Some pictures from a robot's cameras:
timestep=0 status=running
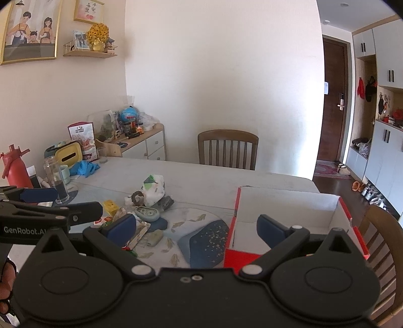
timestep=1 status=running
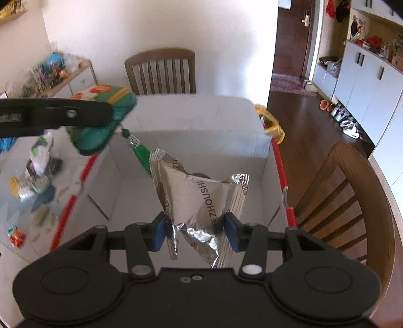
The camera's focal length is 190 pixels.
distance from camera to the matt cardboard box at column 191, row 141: 28.6 centimetres
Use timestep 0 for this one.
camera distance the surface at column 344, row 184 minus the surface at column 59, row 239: 198.0 centimetres
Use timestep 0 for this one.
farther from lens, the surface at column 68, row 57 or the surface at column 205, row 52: The surface at column 205, row 52
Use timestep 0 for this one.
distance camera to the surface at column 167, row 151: 162.5 centimetres
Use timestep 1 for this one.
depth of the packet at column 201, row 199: 12.7 centimetres
